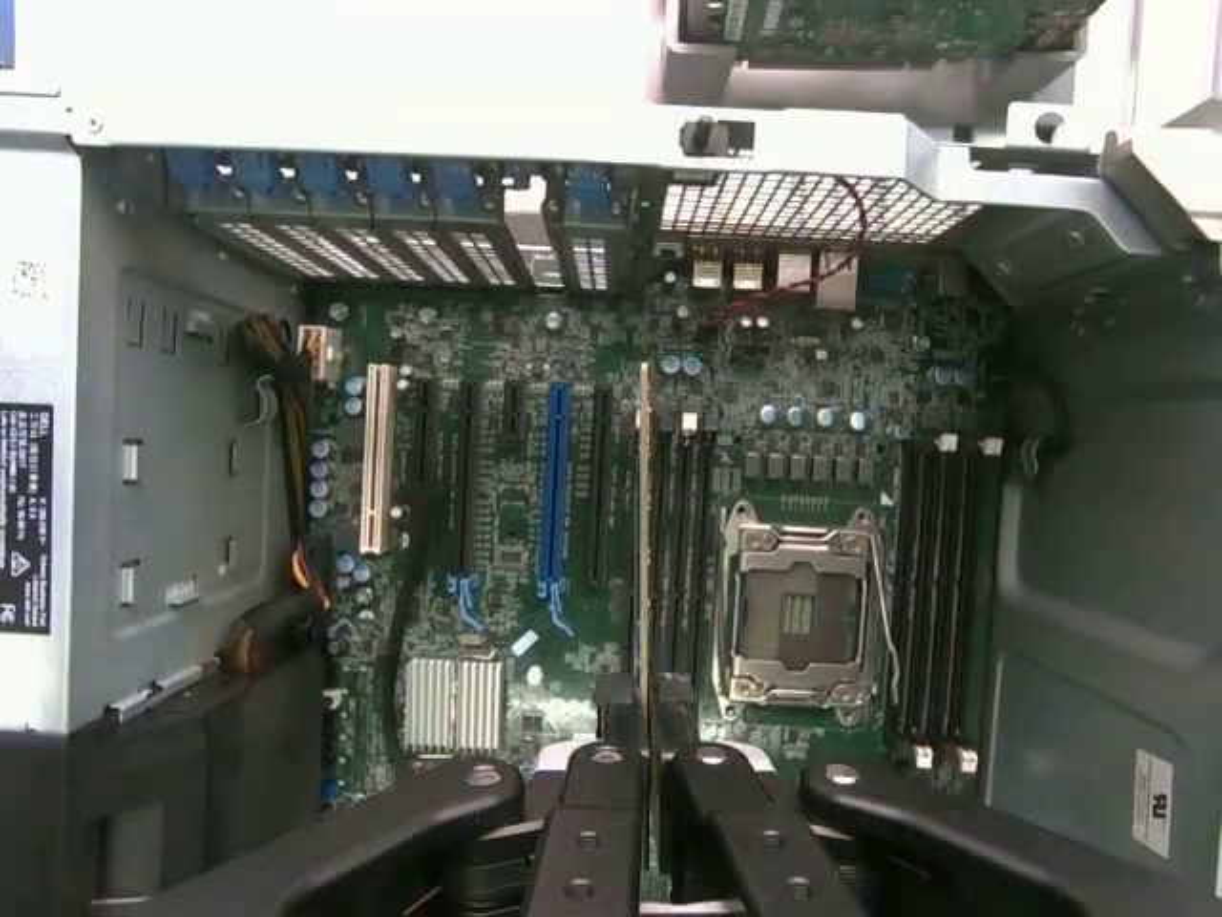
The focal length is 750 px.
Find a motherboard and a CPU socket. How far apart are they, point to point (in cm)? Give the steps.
Motherboard: at (707, 482), depth: about 34.9 cm
CPU socket: at (799, 610), depth: about 34.9 cm
Difference across the image: about 7.3 cm
Depth difference = 34.9 - 34.9 = 0.0 cm
Distance = sqrt(difference across the image^2 + depth difference^2) = sqrt(7.3^2 + 0.0^2) = 7.3 cm
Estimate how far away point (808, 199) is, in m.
0.26
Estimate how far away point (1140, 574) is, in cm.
26.1
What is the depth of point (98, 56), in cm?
36.4
